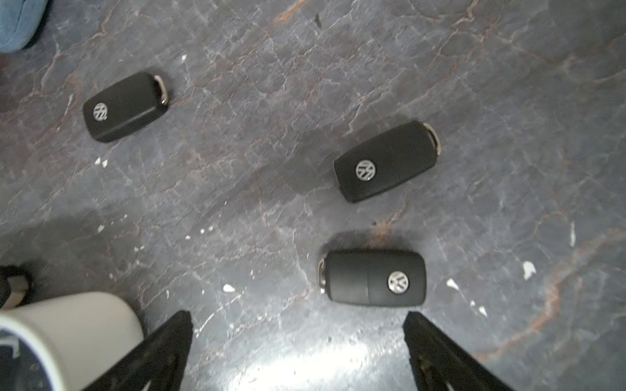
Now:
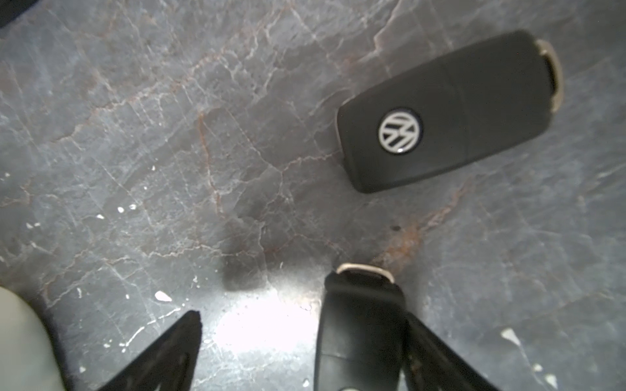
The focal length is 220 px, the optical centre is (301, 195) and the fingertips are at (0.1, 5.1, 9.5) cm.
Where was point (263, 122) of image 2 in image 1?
[292, 171]
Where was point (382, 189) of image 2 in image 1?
[361, 200]
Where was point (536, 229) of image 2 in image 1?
[450, 216]
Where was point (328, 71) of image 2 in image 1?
[326, 142]
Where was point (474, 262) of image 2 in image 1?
[421, 239]
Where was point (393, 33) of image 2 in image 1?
[358, 121]
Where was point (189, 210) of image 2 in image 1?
[248, 227]
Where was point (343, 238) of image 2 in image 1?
[344, 234]
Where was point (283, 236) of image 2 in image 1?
[308, 236]
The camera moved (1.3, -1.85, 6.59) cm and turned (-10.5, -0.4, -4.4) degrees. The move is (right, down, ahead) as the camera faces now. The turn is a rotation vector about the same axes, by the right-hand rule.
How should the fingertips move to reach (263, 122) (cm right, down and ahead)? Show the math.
Match in image 1: (292, 171)
Lens distortion: small
Without the rotation = (292, 171) rotated by (10.5, 0.4, 4.4) degrees = (297, 128)
Parallax in x = 297 - 263 = 34 px
Pixels from centre = 297 - 301 = -4 px
Depth = (focal length * move right - pixels from centre * move ahead) / parallax = (220 * 1.3 - (-4) * 6.59) / 34 = (286 - (-26.36)) / 34 = 312.36 / 34 = 9.2 cm
Right of the camera ≈ -1.6 cm
Down from the camera ≈ -2.8 cm
Offset = (right, down, depth) - fingertips = (-1.6, -2.8, 9.2) - (0.1, 5.1, 9.5) = (-1.7, -7.9, -0.3) cm
Between the fingers? no
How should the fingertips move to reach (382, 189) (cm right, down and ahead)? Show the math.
Match in image 1: (361, 200)
Lens distortion: small
Without the rotation = (361, 200) rotated by (10.5, 0.4, 4.4) degrees = (364, 164)
Parallax in y = 164 - 189 = -25 px
Pixels from centre = 164 - 195 = -31 px
Depth = (focal length * move down - pixels from centre * move ahead) / parallax = (220 * (-1.85) - (-31) * 6.59) / (-25) = (-407 - (-204.29)) / (-25) = -202.71 / (-25) = 8.1 cm
Right of the camera = (x - centre x) * depth / focal length = (382 - 301) * 8.1 / 220 = 3.0 cm
Down from the camera = (y - centre y) * depth / focal length = (189 - 195) * 8.1 / 220 = -0.2 cm
Offset = (right, down, depth) - fingertips = (3.0, -0.2, 8.1) - (0.1, 5.1, 9.5) = (2.9, -5.3, -1.4) cm
Between the fingers? no
